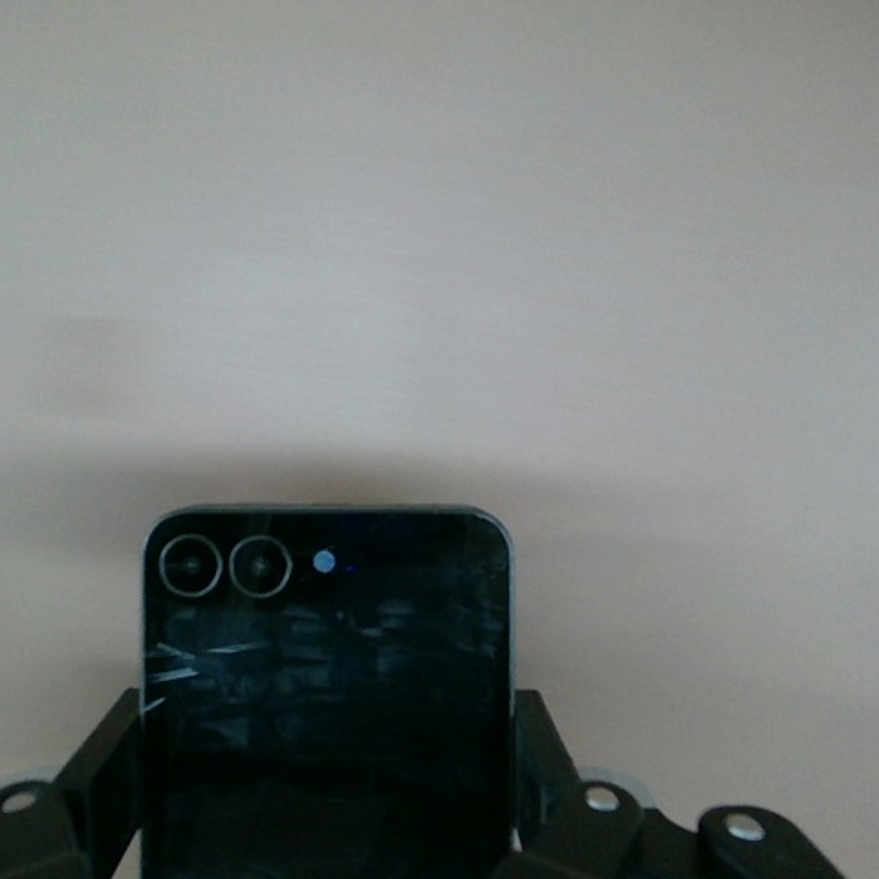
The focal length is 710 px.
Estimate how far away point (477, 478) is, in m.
0.209
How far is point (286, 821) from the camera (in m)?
0.137
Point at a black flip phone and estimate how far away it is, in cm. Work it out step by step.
Location: (326, 645)
Edges: (141, 693), (511, 693)
Size in pixels = 511 - 141 = 370 px
True size ~ 7.2 cm
Distance from the camera = focal length * true size / size in pixels = 710 * 7.2 / 370 = 13.8 cm
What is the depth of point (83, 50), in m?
0.198
